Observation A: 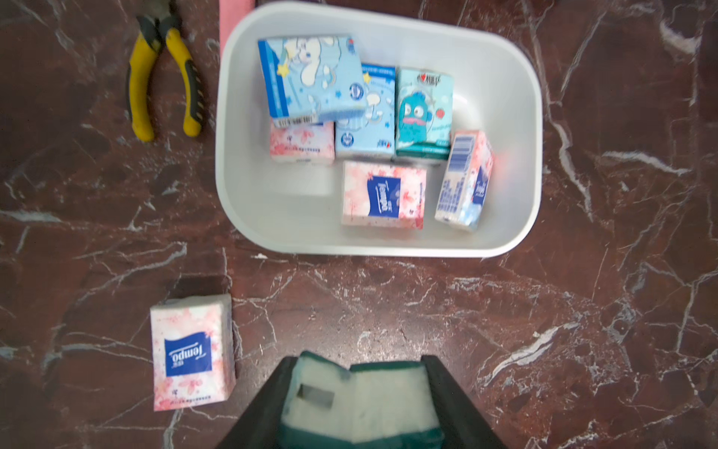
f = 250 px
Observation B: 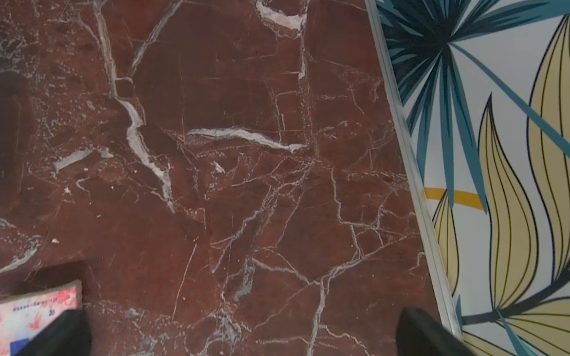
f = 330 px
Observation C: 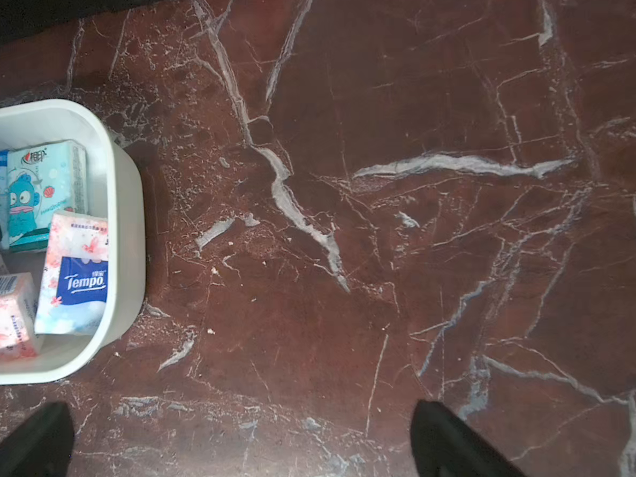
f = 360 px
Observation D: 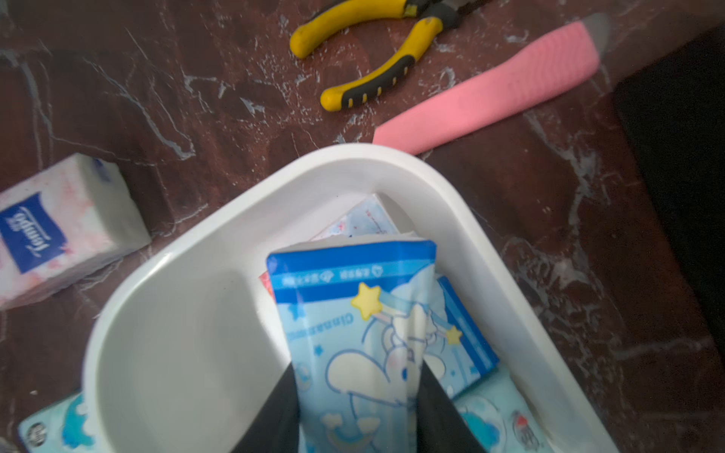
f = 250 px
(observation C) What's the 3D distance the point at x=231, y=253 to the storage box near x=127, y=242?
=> Around 3.0 inches
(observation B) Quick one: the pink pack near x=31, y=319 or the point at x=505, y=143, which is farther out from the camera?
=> The point at x=505, y=143
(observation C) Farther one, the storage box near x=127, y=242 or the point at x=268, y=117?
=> The point at x=268, y=117
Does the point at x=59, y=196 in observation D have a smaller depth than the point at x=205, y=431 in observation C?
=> Yes
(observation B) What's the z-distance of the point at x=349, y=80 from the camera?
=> Around 16.1 inches
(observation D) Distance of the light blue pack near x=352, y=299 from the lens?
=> Around 2.8 inches
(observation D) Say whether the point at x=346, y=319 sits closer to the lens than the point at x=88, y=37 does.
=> Yes
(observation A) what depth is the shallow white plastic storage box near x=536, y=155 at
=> Around 8.0 inches
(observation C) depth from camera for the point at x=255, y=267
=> Around 10.1 inches
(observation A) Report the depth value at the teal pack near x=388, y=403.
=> Around 3.0 inches
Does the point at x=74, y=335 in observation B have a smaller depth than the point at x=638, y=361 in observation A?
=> Yes
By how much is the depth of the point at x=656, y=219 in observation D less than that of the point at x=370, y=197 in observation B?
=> 8.9 inches
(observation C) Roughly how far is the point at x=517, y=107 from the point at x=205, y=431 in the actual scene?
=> Around 11.5 inches
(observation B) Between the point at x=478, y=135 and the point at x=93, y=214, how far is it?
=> Around 16.3 inches
